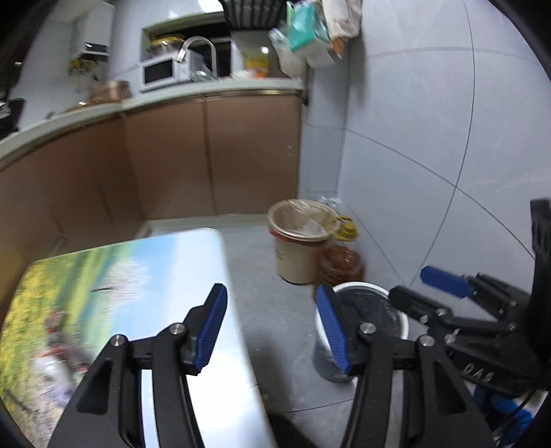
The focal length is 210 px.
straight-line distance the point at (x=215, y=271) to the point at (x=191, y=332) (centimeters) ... 25
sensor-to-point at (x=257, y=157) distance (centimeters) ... 99
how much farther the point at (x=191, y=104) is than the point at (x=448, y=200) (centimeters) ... 48
